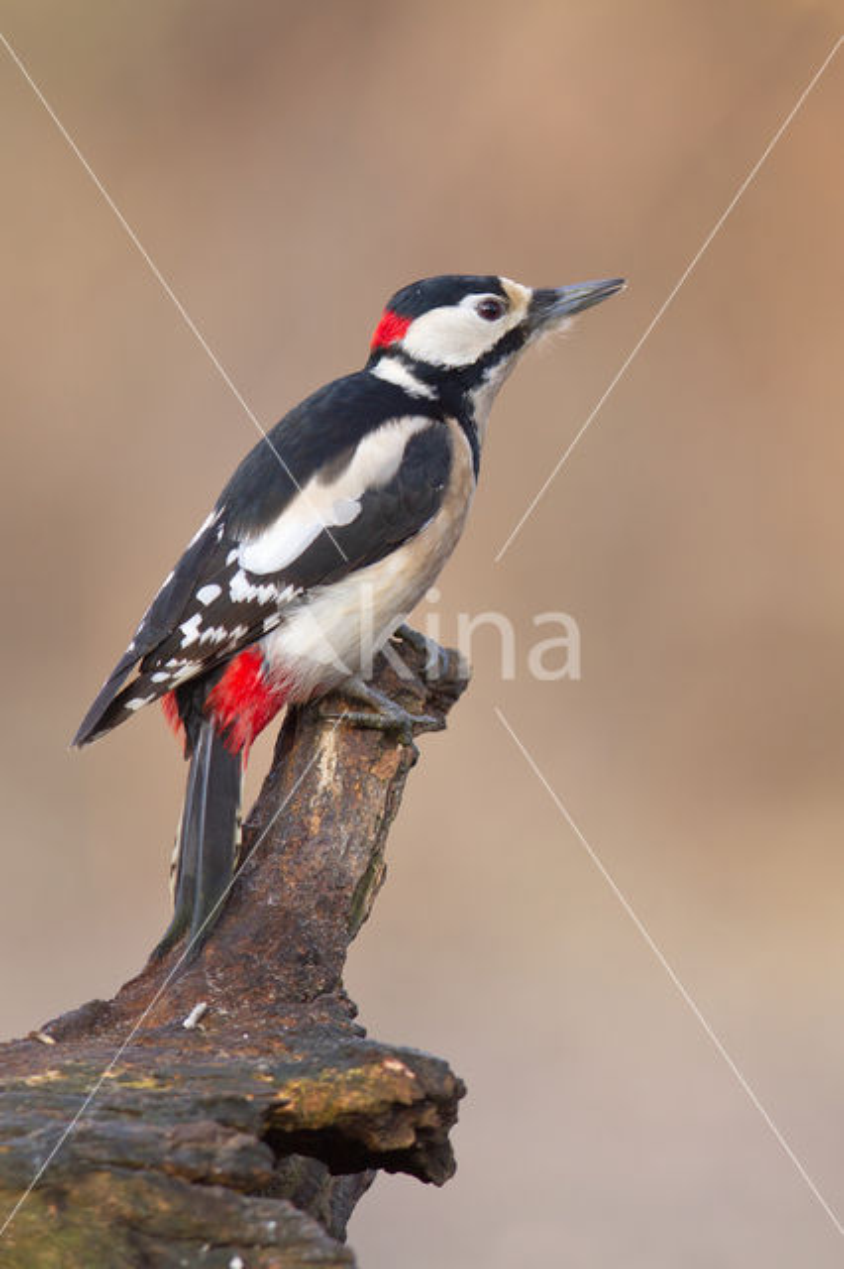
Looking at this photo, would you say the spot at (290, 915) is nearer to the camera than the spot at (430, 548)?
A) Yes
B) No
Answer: A
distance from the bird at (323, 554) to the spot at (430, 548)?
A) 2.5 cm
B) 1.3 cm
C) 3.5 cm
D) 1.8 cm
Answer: C
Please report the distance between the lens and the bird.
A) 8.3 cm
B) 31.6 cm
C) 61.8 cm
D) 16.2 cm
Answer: C
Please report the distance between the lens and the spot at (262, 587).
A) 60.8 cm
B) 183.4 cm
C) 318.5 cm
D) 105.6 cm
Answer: A
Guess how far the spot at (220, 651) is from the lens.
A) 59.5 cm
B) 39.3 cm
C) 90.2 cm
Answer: A
